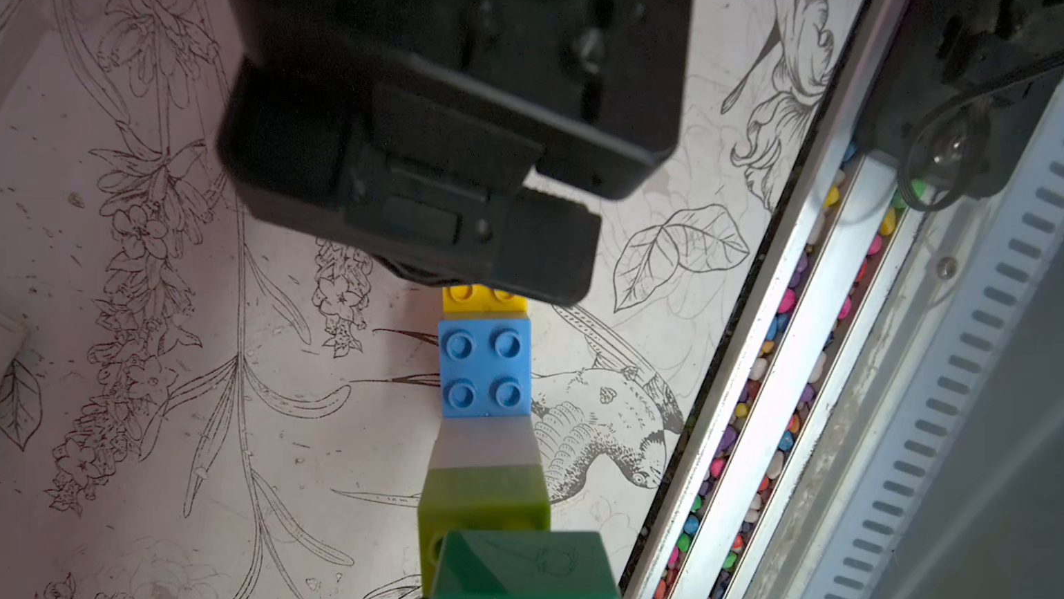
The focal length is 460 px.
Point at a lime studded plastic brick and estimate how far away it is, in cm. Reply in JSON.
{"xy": [470, 498], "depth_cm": 11.5}
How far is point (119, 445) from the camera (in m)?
0.22
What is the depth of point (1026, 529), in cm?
25.6
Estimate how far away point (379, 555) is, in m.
0.24
